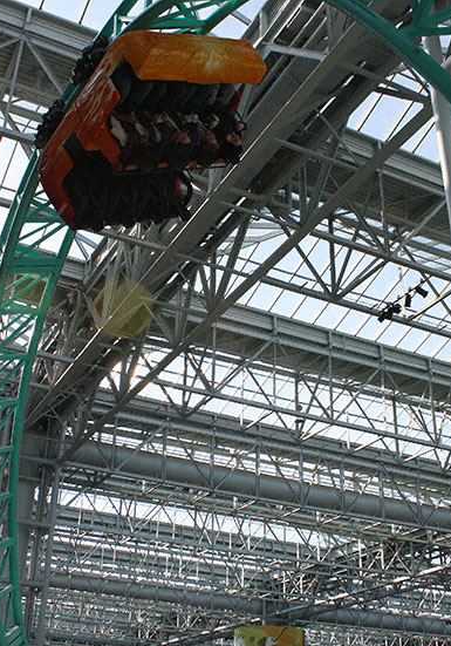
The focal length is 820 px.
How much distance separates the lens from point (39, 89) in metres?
17.3

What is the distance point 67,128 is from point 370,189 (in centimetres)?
801

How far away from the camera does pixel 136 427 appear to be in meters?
29.9

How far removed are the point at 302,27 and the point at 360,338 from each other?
591 inches

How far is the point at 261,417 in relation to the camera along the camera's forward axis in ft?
82.0

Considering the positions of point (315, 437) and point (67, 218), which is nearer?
point (67, 218)

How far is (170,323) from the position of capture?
2429 centimetres

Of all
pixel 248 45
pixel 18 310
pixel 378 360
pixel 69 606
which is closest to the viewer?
pixel 248 45

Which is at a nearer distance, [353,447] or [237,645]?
[353,447]

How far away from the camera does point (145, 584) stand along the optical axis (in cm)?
4576

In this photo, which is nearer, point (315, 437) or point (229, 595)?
point (315, 437)

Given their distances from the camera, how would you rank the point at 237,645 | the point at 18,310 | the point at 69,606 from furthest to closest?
the point at 69,606 → the point at 237,645 → the point at 18,310

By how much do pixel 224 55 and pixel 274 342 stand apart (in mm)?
15953

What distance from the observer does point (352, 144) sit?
17.2 m

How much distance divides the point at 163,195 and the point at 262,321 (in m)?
13.9

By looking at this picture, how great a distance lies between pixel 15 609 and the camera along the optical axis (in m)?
18.3

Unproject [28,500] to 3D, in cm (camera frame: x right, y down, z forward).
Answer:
(-625, 562, 2589)

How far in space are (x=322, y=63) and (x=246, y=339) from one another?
1481cm

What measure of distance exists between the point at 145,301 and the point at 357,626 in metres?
40.3

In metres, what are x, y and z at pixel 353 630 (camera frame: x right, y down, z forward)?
(9.05, 21.79, 58.82)

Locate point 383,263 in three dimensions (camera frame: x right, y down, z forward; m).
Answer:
(3.37, -1.28, 17.53)

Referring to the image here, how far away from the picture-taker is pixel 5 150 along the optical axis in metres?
20.8

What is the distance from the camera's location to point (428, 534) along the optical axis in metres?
36.3
